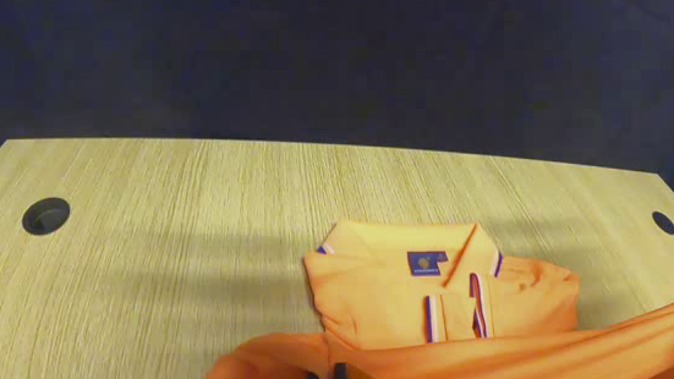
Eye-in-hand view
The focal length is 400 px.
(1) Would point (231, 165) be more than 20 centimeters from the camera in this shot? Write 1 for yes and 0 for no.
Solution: 1
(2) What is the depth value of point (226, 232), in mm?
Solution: about 367 millimeters
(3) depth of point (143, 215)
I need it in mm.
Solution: about 367 millimeters
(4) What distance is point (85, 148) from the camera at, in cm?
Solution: about 43.7 centimeters
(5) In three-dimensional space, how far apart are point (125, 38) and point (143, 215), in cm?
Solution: about 22.1 centimeters
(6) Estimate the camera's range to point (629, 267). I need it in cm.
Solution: about 39.6 centimeters
